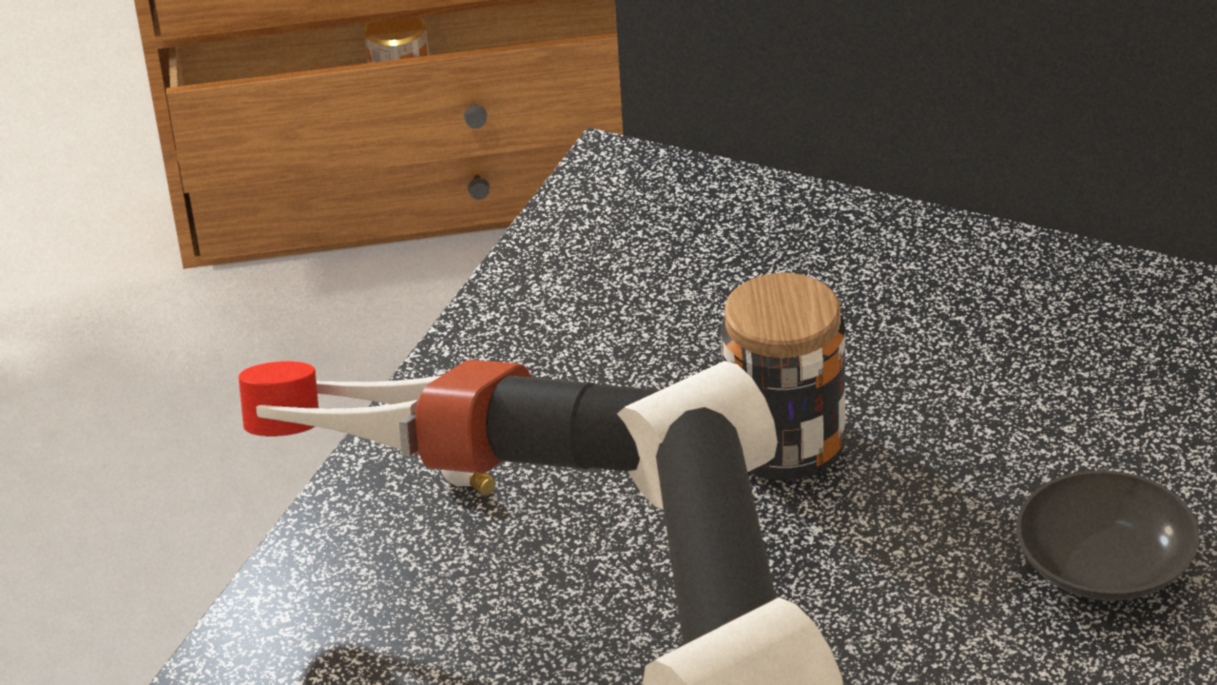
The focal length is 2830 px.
Prompt: How far back from the lens is pixel [603, 565]? Report lengths in feet.
Response: I'd say 6.3 ft.

Prompt: Which has the larger distance to the camera, pixel [87, 459] or the jar at [792, 366]?
Response: pixel [87, 459]

Prompt: Please tell me the depth of the cylinder at [279, 393] as seen from the camera. Report lengths in feet.
Response: Somewhere near 6.0 ft.

Prompt: What depth does the camera see the bowl at [1107, 534] at? Report lengths in feet.
Response: Around 6.3 ft.

